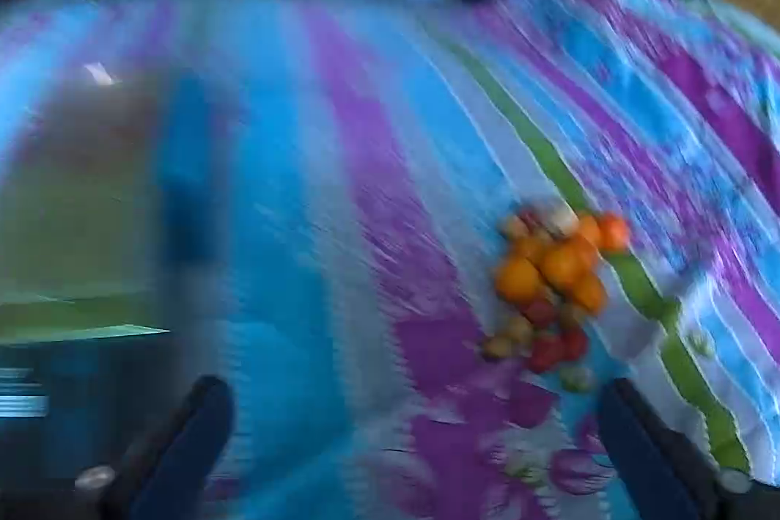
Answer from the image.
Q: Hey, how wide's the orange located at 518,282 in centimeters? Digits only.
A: 3.9
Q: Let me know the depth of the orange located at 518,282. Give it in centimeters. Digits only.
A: 36.3
